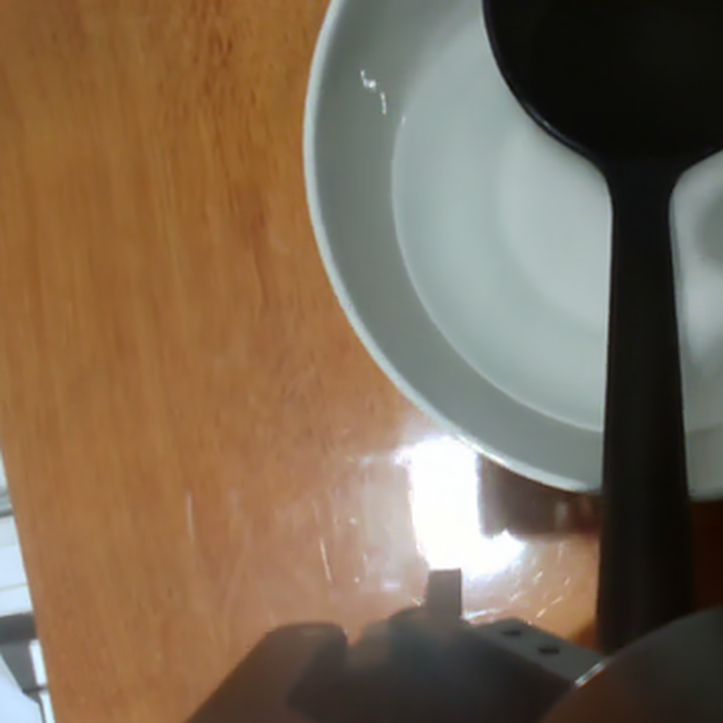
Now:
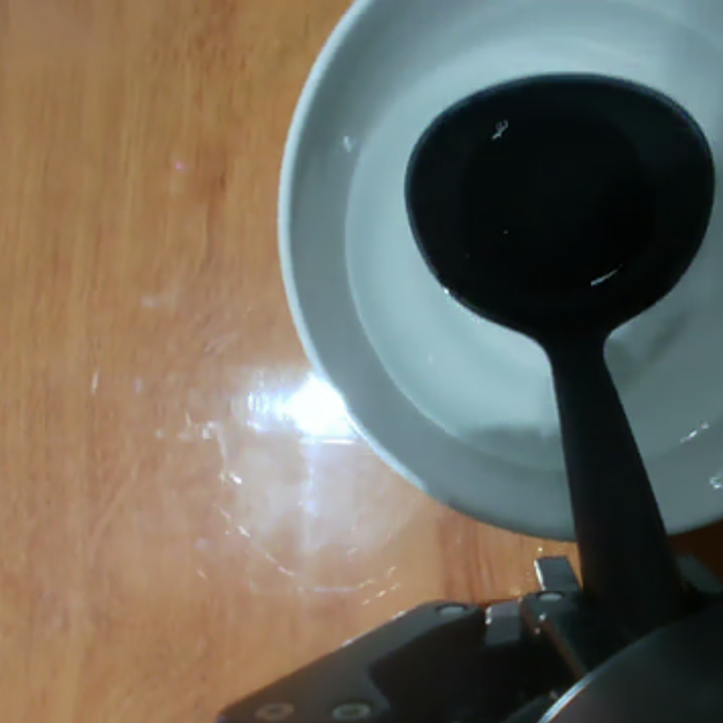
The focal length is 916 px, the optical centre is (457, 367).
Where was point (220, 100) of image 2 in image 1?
[239, 139]
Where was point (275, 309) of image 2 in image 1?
[345, 333]
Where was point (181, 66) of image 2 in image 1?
[193, 117]
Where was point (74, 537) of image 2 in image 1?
[203, 622]
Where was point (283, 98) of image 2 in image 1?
[299, 118]
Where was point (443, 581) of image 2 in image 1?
hidden
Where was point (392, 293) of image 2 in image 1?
[457, 275]
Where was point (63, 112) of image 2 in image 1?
[94, 197]
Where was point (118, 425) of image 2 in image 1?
[220, 494]
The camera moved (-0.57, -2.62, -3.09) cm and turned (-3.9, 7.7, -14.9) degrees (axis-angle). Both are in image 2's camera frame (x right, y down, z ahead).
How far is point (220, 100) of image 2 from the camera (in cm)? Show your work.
Match in image 1: (239, 139)
Lens distortion: small
Without the rotation = (239, 139) rotated by (3.9, -7.7, 14.9) degrees = (179, -6)
Parallax in y = -6 - 100 = -106 px
Pixels from centre = -6 - 367 = -373 px
Depth = (focal length · move down - pixels from centre · move ahead) / parallax = (916 · (-2.62) - (-373) · (-3.09)) / (-106) = (-2399.92 - 1152.57) / (-106) = -3552.49 / (-106) = 33.5 cm
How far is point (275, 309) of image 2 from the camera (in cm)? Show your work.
Match in image 1: (345, 333)
Lens distortion: small
Without the rotation = (345, 333) rotated by (3.9, -7.7, 14.9) degrees = (239, 224)
Parallax in y = 224 - 309 = -85 px
Pixels from centre = 224 - 367 = -143 px
Depth = (focal length · move down - pixels from centre · move ahead) / parallax = (916 · (-2.62) - (-143) · (-3.09)) / (-85) = (-2399.92 - 441.87) / (-85) = -2841.79 / (-85) = 33.4 cm
